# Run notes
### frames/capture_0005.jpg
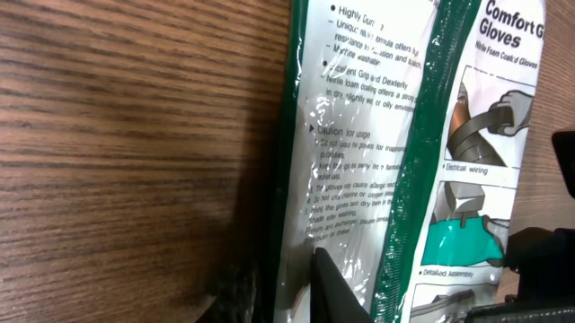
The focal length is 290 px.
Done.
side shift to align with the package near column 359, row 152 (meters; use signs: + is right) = 0.026
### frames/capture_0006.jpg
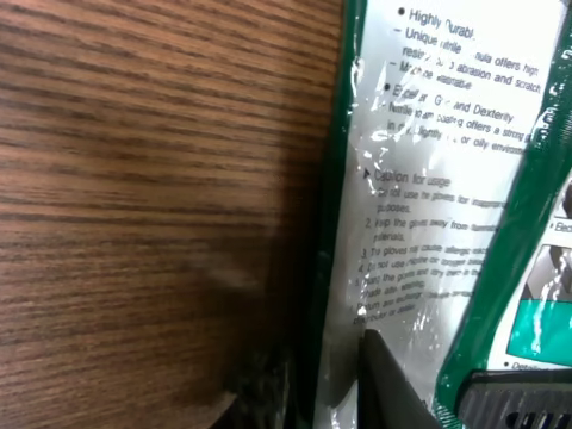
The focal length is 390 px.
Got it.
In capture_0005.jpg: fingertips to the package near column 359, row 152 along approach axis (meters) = 0.022
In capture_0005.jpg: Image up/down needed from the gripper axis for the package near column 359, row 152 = up
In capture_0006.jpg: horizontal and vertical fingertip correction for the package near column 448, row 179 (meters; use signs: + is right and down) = 0.031, -0.037
